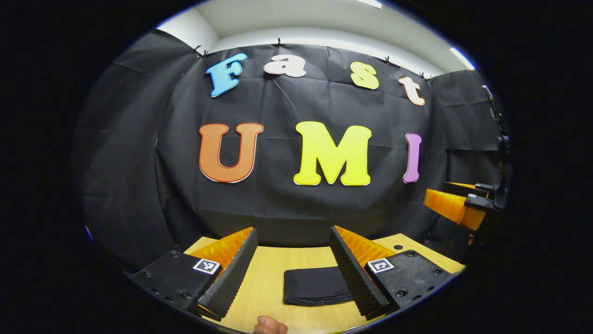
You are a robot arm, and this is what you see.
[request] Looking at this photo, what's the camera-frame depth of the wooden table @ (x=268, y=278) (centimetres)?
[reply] ~37 cm.
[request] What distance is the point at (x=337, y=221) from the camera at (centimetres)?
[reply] ~60 cm.
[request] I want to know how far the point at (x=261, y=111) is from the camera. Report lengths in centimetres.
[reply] ~60 cm.
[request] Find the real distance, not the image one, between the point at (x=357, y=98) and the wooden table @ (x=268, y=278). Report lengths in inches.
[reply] ~36 in.
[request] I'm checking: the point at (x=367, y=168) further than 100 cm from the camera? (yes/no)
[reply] No.
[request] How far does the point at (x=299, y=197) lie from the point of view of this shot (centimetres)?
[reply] ~60 cm.
